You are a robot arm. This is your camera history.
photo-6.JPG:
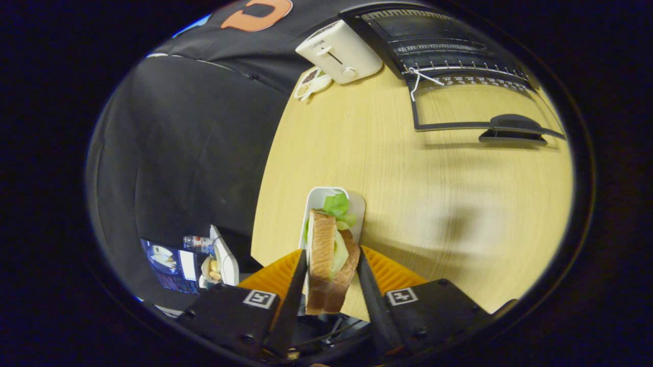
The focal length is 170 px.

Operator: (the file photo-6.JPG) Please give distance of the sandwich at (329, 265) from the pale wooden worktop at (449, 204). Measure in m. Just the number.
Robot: 0.157
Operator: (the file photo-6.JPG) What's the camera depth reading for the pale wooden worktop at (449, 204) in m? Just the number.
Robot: 0.162
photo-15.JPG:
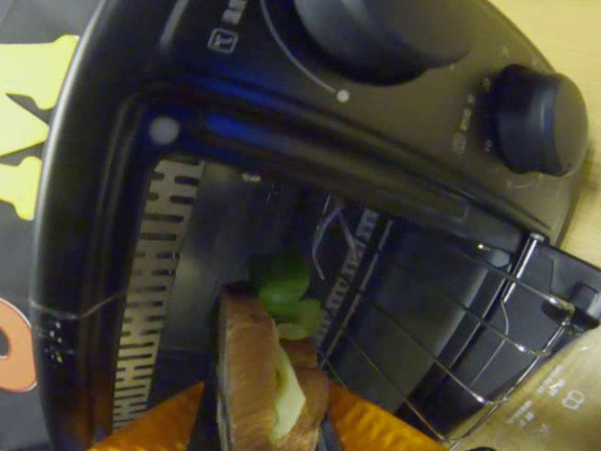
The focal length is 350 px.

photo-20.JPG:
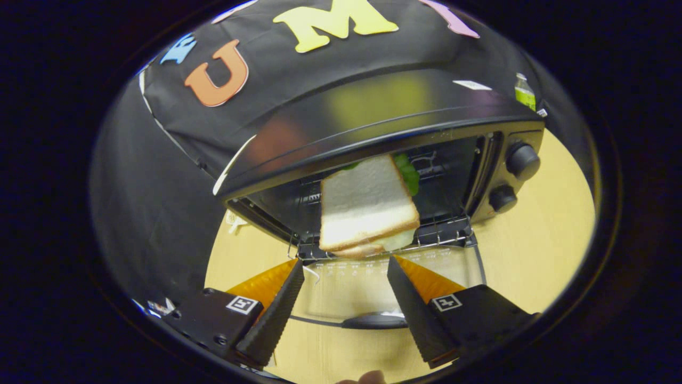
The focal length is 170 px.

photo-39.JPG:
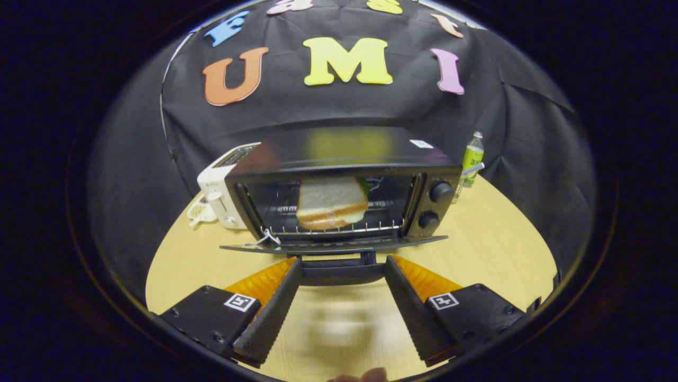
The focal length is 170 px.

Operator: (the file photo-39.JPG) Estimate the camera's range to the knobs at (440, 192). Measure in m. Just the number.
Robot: 0.202
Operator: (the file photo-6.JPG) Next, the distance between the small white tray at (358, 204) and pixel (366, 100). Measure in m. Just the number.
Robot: 0.254
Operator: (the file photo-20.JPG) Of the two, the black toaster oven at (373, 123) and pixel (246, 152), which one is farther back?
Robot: pixel (246, 152)
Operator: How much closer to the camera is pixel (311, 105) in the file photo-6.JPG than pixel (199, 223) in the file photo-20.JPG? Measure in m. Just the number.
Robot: 0.227
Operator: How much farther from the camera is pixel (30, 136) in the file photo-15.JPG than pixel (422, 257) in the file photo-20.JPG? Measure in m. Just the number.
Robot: 0.219
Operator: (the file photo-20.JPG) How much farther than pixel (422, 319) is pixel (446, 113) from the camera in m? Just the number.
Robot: 0.029
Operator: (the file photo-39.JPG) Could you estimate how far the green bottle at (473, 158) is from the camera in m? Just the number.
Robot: 0.393
